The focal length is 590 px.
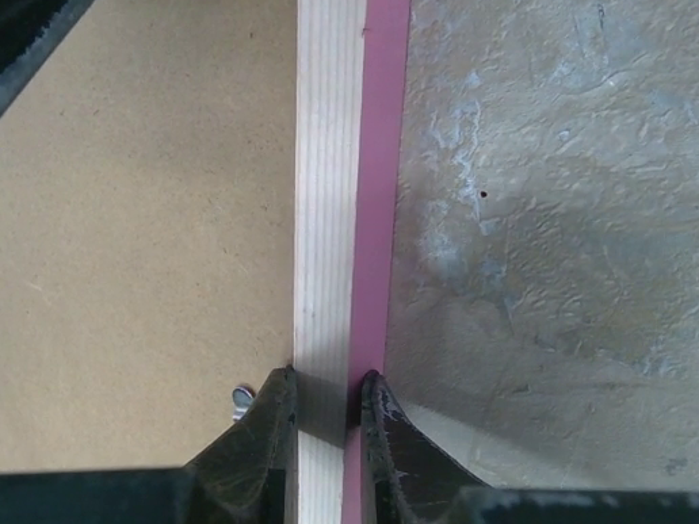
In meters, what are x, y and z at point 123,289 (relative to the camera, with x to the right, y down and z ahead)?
(-0.074, 0.009, 0.192)

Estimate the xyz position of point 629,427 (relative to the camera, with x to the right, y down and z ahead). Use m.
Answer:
(0.061, 0.036, 0.126)

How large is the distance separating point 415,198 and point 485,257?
0.069ft

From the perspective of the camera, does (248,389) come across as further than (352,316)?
Yes

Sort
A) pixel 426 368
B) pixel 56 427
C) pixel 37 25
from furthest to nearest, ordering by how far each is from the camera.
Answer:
pixel 56 427 → pixel 426 368 → pixel 37 25

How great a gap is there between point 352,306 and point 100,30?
10.8cm

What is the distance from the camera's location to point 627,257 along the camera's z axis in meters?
0.12

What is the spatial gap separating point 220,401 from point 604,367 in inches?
4.46

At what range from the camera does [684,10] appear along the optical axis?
102 mm

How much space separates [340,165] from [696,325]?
7.8 cm

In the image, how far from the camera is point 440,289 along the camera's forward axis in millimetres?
139

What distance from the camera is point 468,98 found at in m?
0.12

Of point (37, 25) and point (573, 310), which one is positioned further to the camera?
point (573, 310)

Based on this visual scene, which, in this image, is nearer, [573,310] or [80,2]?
[80,2]

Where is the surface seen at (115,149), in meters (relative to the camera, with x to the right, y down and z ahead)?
(-0.070, -0.034, 0.177)

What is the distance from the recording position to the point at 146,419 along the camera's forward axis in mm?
205

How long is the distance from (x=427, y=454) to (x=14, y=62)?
3.12 inches

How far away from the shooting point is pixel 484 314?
135 millimetres

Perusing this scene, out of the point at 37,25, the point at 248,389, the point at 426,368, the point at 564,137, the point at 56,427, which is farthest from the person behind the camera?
the point at 56,427

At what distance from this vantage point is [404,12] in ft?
0.41

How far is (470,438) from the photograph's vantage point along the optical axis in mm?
146

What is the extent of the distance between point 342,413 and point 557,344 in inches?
2.04

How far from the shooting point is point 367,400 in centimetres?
12.7
